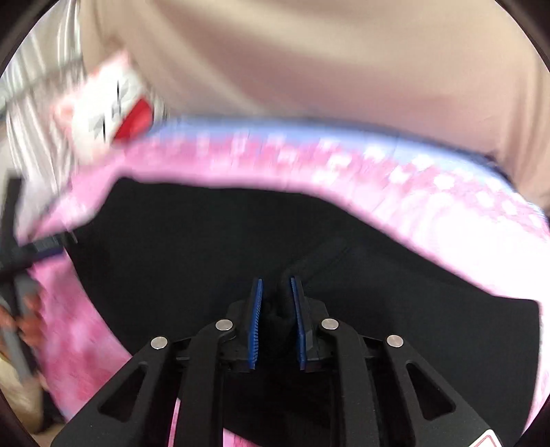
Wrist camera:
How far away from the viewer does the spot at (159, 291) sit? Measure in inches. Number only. 6.5
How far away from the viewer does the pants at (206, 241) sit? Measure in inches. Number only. 7.8
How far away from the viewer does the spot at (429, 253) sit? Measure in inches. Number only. 7.6
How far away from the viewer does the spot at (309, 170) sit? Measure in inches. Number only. 12.7
